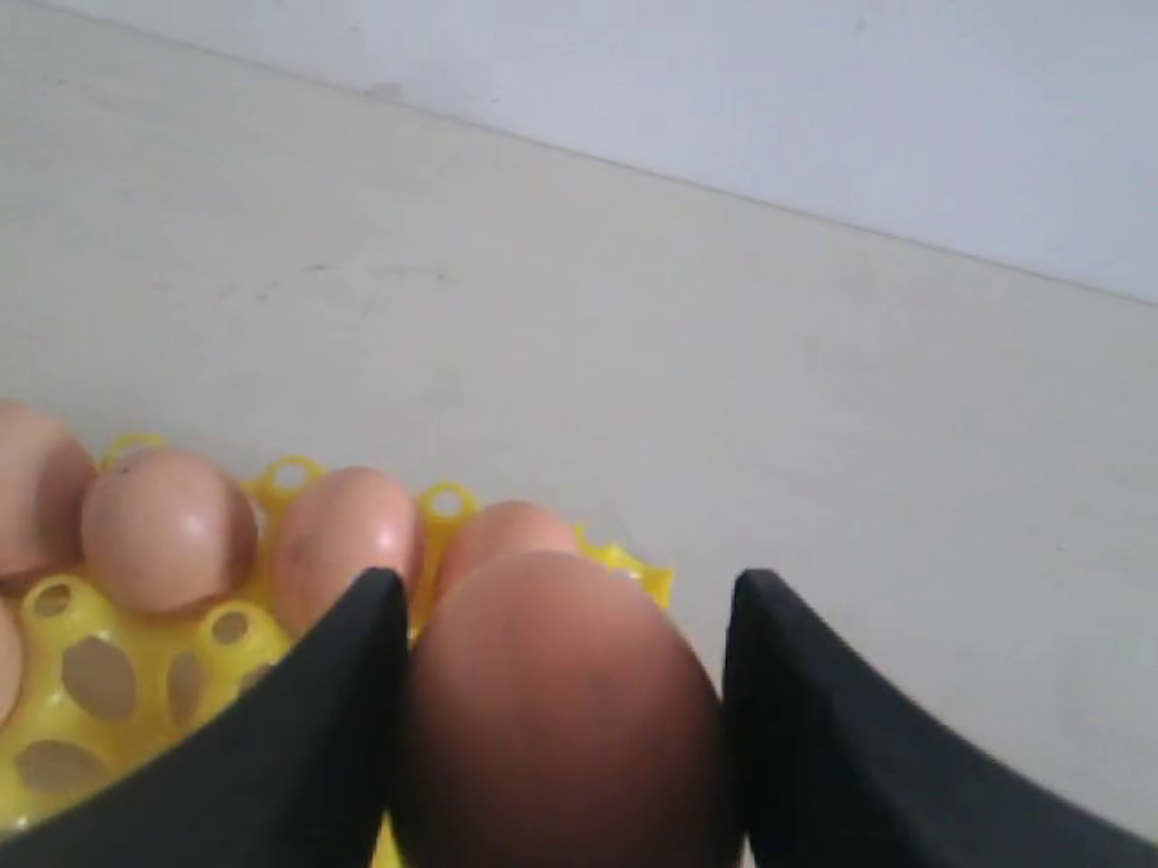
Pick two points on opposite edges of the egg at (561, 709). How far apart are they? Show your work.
Physical size ≈ 3.7 cm
Edges: (400, 709), (721, 709)
Size in the image = 721 - 400 = 321 px
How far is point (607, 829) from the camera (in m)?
0.09
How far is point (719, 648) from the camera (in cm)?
31.5
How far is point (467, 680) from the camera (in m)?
0.10
